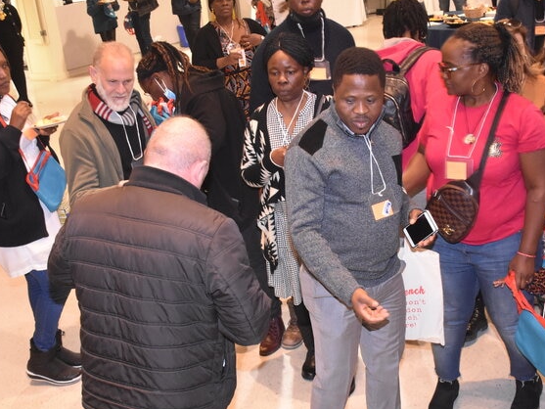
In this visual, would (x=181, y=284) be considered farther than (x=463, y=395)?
No

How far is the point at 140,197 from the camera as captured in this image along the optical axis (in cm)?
214

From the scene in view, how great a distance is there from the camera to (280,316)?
13.6ft

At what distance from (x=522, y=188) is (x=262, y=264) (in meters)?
1.47

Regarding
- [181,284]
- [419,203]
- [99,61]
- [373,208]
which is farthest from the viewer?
[419,203]

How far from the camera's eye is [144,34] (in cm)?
1204

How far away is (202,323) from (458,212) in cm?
114

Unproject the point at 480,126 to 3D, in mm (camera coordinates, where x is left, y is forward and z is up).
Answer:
(-757, 2767, 283)

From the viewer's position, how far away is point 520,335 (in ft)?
9.50

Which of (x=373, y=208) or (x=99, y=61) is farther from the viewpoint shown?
(x=99, y=61)

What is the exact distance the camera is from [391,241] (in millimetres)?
2603

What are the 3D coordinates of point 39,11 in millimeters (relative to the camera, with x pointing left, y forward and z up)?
(3870, 12803, 3214)

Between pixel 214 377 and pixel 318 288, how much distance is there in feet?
1.79

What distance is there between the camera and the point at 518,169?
9.19 feet

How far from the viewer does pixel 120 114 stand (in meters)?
3.29

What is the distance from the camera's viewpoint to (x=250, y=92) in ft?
11.9

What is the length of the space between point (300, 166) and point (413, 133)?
1.46 metres

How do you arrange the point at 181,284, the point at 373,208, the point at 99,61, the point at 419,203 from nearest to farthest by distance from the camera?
the point at 181,284 < the point at 373,208 < the point at 99,61 < the point at 419,203

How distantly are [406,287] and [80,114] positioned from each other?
151 cm

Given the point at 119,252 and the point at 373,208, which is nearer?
the point at 119,252

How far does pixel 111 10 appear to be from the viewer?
39.5 ft

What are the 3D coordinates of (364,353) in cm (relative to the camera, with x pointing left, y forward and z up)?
(-33, 278, -54)

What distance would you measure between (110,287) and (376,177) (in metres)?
0.94
